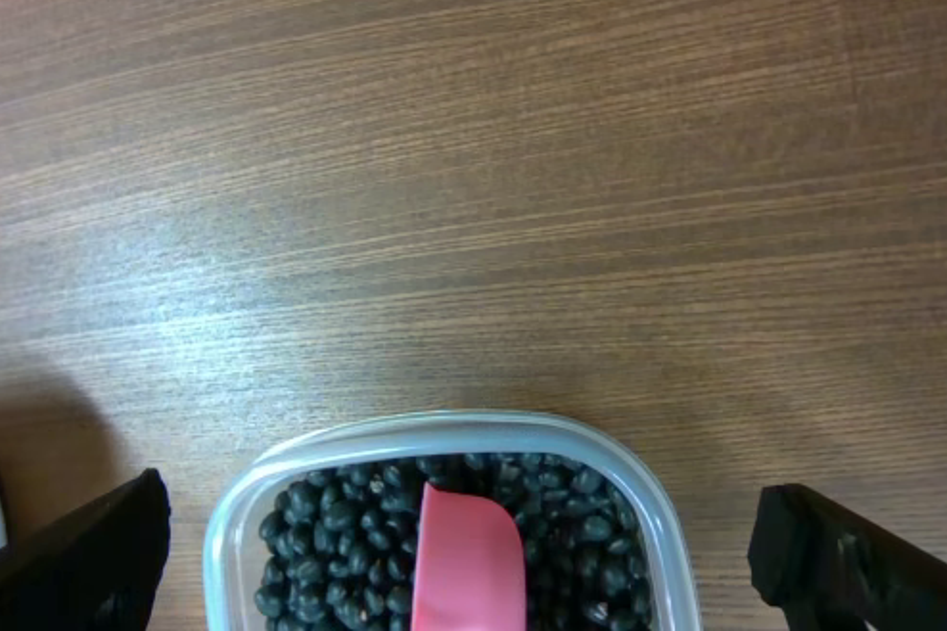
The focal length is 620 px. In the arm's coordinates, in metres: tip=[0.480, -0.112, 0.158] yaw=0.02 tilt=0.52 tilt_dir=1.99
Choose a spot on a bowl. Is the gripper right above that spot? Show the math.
Bowl: pixel (445, 430)
Going straight down, the gripper lands at: (542, 413)
Offset right in the picture ≈ -0.031 m
Offset up in the picture ≈ -0.006 m
Picture right, in the arm's axes = (cos(yaw), sin(yaw)) = (cos(0.02), sin(0.02)) = (1.000, 0.020)
Picture up, in the arm's axes = (-sin(yaw), cos(yaw)) = (-0.020, 1.000)
Move = offset right × picture right + offset up × picture up = -0.031 × (1.000, 0.020) + (-0.006) × (-0.020, 1.000) = (-0.031, -0.007) m
New position = tip + move = (0.480, -0.112) + (-0.031, -0.007) = (0.449, -0.119) m
Length of the move = √((-0.031)² + (-0.007)²) = 0.032 m
Lined up (within 0.02 m)? 0.032 ≥ 0.02, so no
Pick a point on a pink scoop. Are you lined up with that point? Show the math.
Pink scoop: pixel (470, 551)
Going straight down, the gripper lands at: (542, 413)
Offset right in the picture ≈ -0.023 m
Offset up in the picture ≈ -0.044 m
Picture right, in the arm's axes = (cos(yaw), sin(yaw)) = (cos(0.02), sin(0.02)) = (1.000, 0.020)
Picture up, in the arm's axes = (-sin(yaw), cos(yaw)) = (-0.020, 1.000)
Move = offset right × picture right + offset up × picture up = -0.023 × (1.000, 0.020) + (-0.044) × (-0.020, 1.000) = (-0.022, -0.044) m
New position = tip + move = (0.480, -0.112) + (-0.022, -0.044) = (0.458, -0.156) m
Length of the move = √((-0.022)² + (-0.044)²) = 0.049 m
Lined up (within 0.02 m)? 0.049 ≥ 0.02, so no
